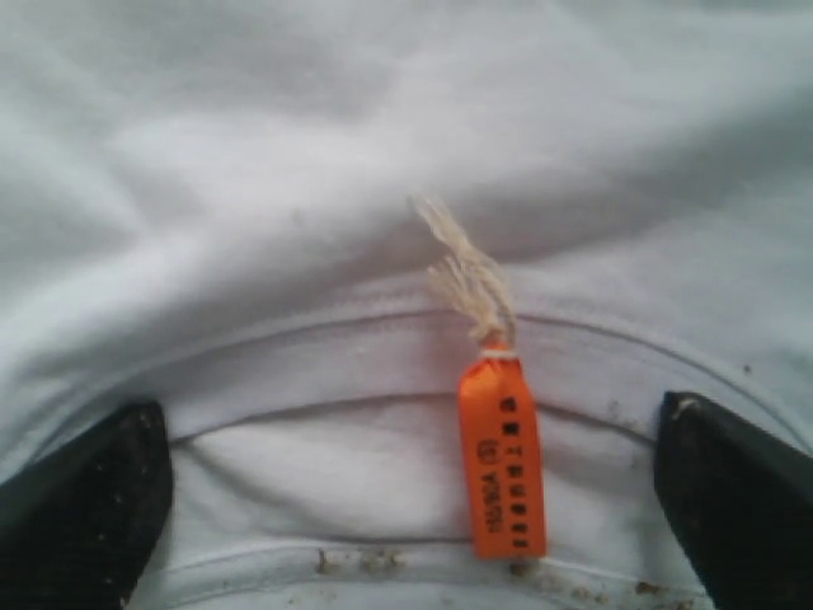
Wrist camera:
Taken left-right from the claw, the cloth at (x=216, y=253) is located 0.04 meters left.
The axial distance from the jaws to the cloth is 0.01 meters.
For the arm to point straight at the cloth, its up/down shift in the gripper's own frame is 0.04 meters up.
